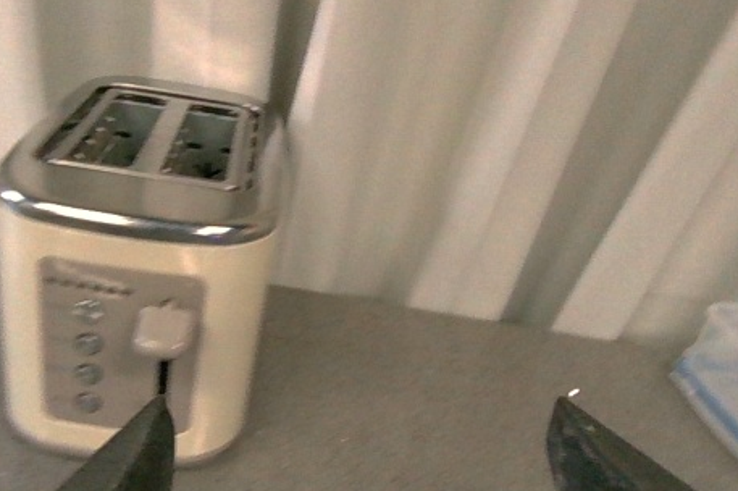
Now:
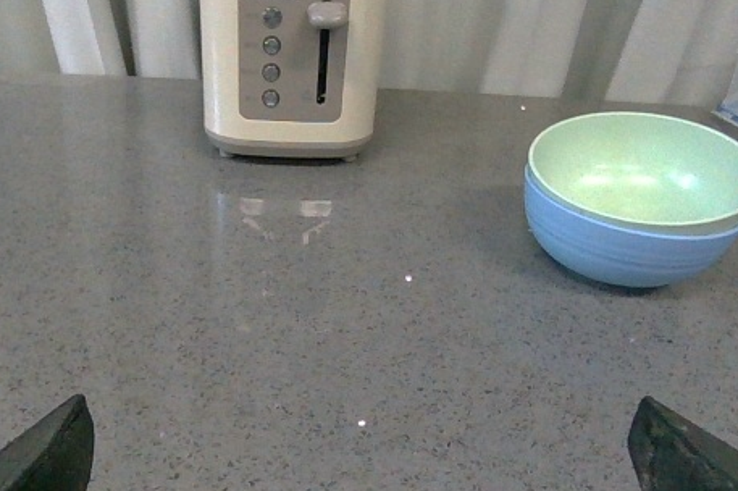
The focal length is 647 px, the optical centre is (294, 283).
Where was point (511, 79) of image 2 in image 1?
[445, 296]
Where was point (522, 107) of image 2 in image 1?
[453, 341]
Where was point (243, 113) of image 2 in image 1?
[49, 413]
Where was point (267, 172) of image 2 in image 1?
hidden
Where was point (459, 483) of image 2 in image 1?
out of view
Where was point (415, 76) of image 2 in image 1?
[331, 279]
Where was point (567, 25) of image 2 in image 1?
[516, 251]
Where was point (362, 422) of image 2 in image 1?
out of view
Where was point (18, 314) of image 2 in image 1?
out of view
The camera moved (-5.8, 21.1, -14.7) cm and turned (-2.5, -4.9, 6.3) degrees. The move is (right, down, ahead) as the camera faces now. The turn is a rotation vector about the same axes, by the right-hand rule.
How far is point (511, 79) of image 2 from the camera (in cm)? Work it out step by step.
Same point in image 1: (445, 296)
Lens distortion: small
Corrected for the turn = (445, 296) rotated by (2.5, 4.9, -6.3) degrees = (504, 248)
Disparity in y = 248 - 79 = 169 px
Pixels from centre = 248 - 283 = -35 px
Depth = (focal length * move down - pixels from centre * move ahead) / disparity = (647 * 21.1 - (-35) * (-14.7)) / 169 = (13651.7 - 514.5) / 169 = 13137.2 / 169 = 77.7 cm
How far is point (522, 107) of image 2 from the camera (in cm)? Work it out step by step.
Same point in image 1: (453, 341)
Lens distortion: small
Corrected for the turn = (453, 341) rotated by (2.5, 4.9, -6.3) degrees = (517, 293)
Disparity in y = 293 - 107 = 186 px
Pixels from centre = 293 - 283 = 10 px
Depth = (focal length * move down - pixels from centre * move ahead) / disparity = (647 * 21.1 - 10 * (-14.7)) / 186 = (13651.7 - (-147)) / 186 = 13798.7 / 186 = 74.2 cm
